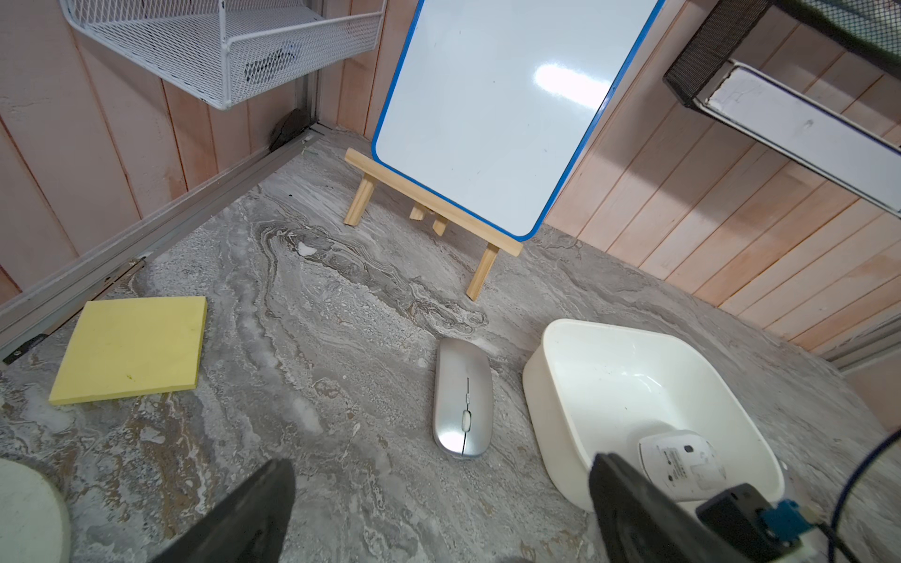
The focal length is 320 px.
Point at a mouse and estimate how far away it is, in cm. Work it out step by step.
Position in the image: (464, 391)
Edges: (461, 457), (466, 341)
Span in pixels = √((466 − 461)² + (457 − 341)²) = 116 px
Real span ≈ 10.1 cm
Depth = focal length × real span / span in pixels = 320 × 10.1 / 116 = 27.9 cm
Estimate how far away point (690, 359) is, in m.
0.371
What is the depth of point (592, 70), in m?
0.300
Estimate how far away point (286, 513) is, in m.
0.093
